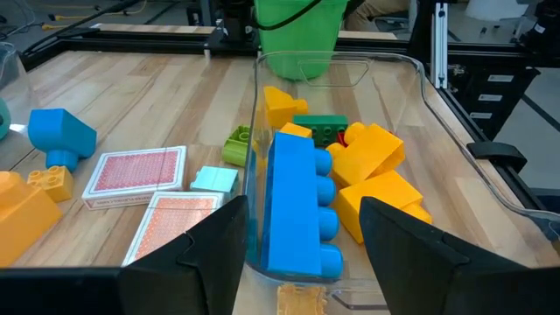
<question>The arm nudges the small green brick at pixel (325, 125) directly toward the blue brick at pixel (63, 136). In which image direction does the small green brick at pixel (325, 125) move, left or right?</question>
<answer>left</answer>
<question>If a scanner moves across this frame right to left, which of the small green brick at pixel (325, 125) or the yellow brick at pixel (53, 179) gets scanned earlier?</question>
<answer>the small green brick</answer>
<question>When listing objects in order starting from the image's left edge, does the yellow brick at pixel (53, 179) come after or before the gripper?</question>
<answer>before</answer>
